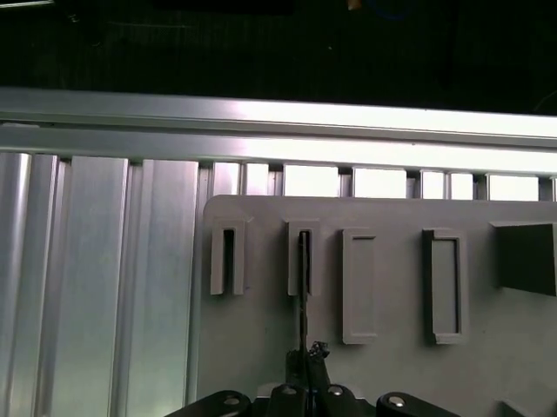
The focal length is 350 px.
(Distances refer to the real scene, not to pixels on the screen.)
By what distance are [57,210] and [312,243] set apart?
5.51 inches

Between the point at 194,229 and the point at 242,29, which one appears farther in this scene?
the point at 242,29

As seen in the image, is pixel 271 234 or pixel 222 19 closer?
pixel 271 234

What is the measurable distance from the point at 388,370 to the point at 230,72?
36.86 inches

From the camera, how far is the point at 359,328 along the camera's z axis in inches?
6.86

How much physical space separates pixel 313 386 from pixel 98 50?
1.103 meters

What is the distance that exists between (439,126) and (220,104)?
0.412 feet

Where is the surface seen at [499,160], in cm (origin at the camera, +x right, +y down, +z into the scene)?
(12.9, -3.1, 19.9)

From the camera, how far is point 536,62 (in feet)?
3.351

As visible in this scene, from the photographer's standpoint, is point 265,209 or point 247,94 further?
point 247,94

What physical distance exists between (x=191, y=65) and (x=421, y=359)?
0.973 meters

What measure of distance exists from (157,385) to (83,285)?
6.7cm

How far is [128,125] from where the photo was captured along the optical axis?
19.4 centimetres

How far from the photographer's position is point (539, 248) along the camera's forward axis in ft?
0.522

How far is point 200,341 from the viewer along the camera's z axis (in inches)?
7.14

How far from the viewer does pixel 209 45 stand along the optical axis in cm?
96.5

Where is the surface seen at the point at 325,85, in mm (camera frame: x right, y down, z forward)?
(135, -362, 974)

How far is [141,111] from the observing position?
0.626 feet

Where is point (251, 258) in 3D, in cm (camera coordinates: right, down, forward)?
(-1.4, 2.4, 18.4)

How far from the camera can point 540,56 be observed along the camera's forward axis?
3.361 feet

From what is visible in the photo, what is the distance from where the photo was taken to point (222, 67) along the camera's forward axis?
963 millimetres
